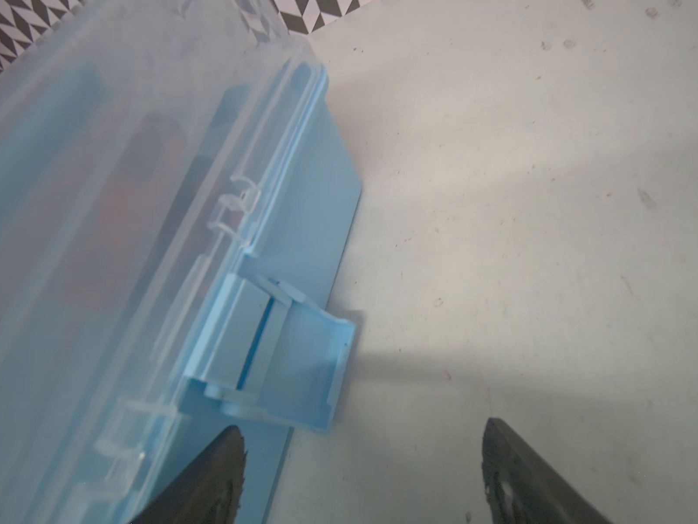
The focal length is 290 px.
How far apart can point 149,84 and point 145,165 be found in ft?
0.079

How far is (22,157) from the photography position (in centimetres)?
6.6

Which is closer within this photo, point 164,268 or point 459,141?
point 164,268

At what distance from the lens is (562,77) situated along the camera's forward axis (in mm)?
192

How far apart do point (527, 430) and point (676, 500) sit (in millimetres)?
38

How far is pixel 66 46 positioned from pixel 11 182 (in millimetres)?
38

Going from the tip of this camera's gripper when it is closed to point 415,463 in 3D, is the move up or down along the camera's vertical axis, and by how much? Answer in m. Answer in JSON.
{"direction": "down", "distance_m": 0.022}

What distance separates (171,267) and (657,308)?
17.5 centimetres

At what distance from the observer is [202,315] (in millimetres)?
91

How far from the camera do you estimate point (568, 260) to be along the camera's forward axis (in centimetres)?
13.8

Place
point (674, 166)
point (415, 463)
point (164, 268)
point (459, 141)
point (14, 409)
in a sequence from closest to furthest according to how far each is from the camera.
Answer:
point (14, 409) < point (164, 268) < point (415, 463) < point (674, 166) < point (459, 141)

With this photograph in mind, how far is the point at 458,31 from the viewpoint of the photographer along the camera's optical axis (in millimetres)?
256

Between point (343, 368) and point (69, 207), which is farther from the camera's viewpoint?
point (343, 368)

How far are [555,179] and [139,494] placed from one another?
0.208 m

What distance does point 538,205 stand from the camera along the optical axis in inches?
6.09

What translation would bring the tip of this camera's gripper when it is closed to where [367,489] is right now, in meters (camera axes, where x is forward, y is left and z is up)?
(0.023, -0.008, -0.033)

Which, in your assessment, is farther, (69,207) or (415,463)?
(415,463)

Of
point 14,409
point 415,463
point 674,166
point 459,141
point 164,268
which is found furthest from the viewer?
point 459,141

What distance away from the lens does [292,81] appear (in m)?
0.131

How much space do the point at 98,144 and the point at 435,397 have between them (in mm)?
144

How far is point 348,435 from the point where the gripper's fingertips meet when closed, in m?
0.040

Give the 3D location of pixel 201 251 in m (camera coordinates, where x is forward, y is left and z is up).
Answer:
(0.094, 0.049, 0.003)

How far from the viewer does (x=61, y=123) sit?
0.072 m

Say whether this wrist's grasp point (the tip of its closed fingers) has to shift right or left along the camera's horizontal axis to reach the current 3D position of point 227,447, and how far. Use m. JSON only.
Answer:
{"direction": "left", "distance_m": 0.033}

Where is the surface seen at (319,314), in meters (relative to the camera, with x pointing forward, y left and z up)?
(0.138, 0.015, -0.023)

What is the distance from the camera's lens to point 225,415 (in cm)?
10.1

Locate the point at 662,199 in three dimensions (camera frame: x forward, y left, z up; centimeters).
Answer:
(13.8, -13.7, 2.5)
